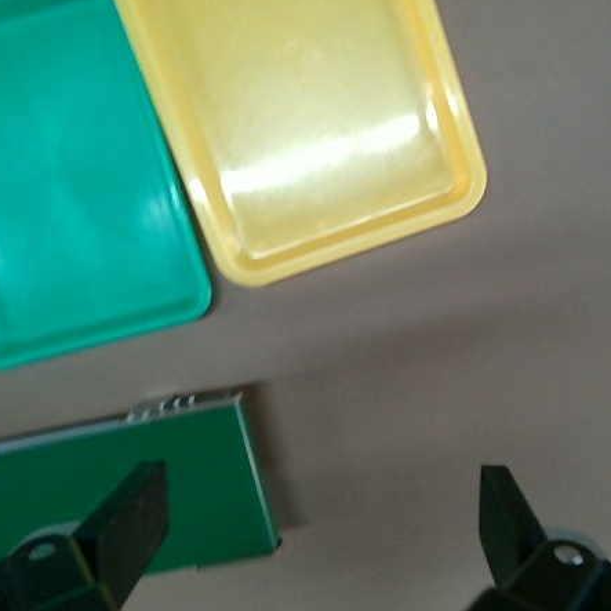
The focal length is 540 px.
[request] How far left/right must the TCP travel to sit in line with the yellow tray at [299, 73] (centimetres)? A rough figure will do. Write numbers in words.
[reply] Left by five centimetres
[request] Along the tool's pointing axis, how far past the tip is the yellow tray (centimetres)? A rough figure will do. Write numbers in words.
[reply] Thirty-seven centimetres
